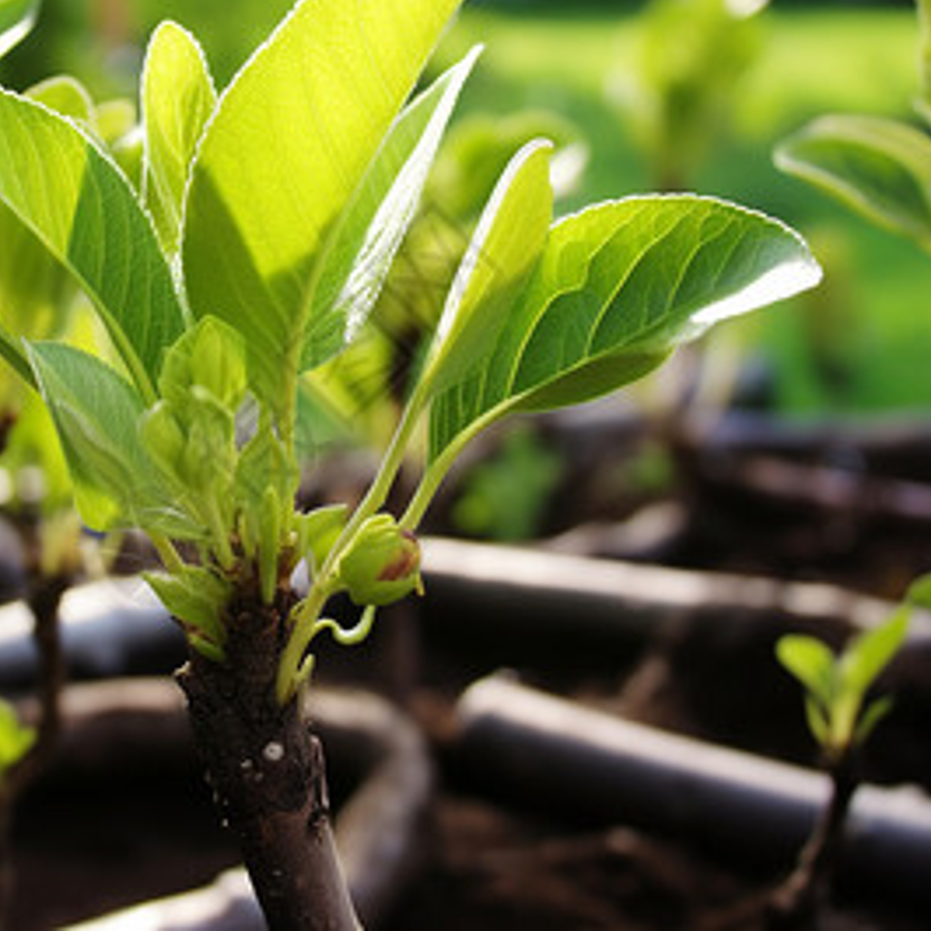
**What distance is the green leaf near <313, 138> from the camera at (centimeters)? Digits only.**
41.5

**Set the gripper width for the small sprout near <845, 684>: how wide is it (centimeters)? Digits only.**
2.7

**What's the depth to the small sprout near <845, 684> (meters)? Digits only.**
0.538

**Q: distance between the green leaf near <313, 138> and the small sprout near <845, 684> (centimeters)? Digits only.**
20.2

